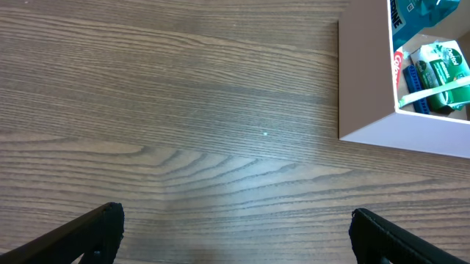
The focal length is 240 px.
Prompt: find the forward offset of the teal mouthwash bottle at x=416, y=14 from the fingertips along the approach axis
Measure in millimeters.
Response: Roughly 177 mm ahead of the tips.

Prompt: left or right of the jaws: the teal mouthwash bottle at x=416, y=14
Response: Right for the teal mouthwash bottle at x=416, y=14.

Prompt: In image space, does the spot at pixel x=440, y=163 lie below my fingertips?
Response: No.

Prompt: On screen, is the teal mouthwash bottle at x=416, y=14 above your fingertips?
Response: Yes.

